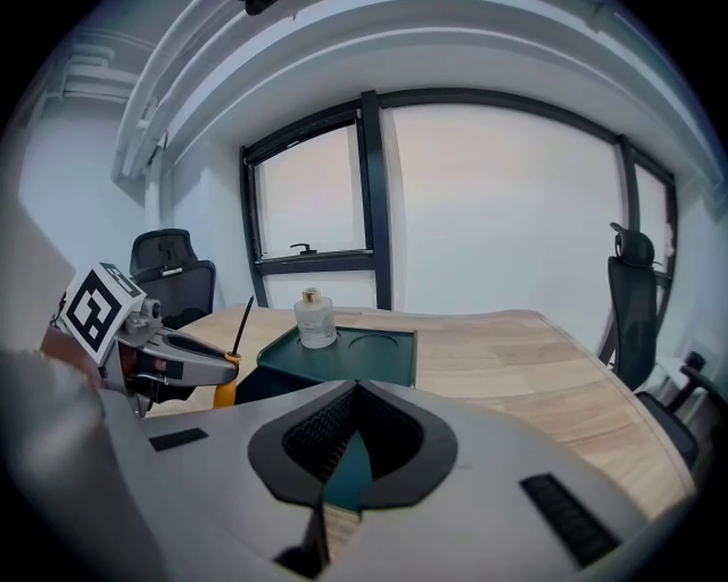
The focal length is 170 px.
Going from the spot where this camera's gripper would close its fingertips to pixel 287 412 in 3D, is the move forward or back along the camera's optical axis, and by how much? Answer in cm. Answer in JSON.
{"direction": "back", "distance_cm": 4.4}

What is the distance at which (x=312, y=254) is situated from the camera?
3.072ft

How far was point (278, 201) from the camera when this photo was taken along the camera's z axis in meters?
0.914

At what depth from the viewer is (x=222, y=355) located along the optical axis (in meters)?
0.174

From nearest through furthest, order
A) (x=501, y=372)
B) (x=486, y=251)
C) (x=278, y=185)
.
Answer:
1. (x=501, y=372)
2. (x=486, y=251)
3. (x=278, y=185)

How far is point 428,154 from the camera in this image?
0.641m

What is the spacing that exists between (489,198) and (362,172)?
0.602 meters

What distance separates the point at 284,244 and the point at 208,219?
0.470 m

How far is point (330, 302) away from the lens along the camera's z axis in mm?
290

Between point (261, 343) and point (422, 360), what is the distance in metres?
0.408

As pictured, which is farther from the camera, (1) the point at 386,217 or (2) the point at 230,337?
(1) the point at 386,217

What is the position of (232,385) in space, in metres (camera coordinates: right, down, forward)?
(-0.153, 0.109, 0.161)

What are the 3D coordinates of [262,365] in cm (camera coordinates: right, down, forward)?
(-15.9, 11.4, 24.0)

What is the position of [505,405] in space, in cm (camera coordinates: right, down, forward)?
(21.5, 16.7, 18.6)

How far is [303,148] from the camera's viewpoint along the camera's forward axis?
766 mm

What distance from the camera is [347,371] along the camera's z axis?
0.738ft

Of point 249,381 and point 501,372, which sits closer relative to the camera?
point 249,381

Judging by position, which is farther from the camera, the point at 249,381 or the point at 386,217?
the point at 386,217

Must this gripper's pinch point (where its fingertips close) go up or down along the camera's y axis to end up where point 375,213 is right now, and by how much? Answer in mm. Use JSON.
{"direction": "up", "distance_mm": 416}

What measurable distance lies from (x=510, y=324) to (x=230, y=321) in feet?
3.161

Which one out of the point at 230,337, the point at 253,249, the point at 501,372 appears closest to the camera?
the point at 501,372

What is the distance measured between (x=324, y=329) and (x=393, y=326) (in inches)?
9.48

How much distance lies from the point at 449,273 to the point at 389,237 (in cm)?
34.8

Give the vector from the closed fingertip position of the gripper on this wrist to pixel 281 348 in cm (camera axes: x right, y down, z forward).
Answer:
(-13.7, 4.4, 17.7)

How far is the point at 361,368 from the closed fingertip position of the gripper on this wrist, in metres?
0.131

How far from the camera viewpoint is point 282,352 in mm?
273

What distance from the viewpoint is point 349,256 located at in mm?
860
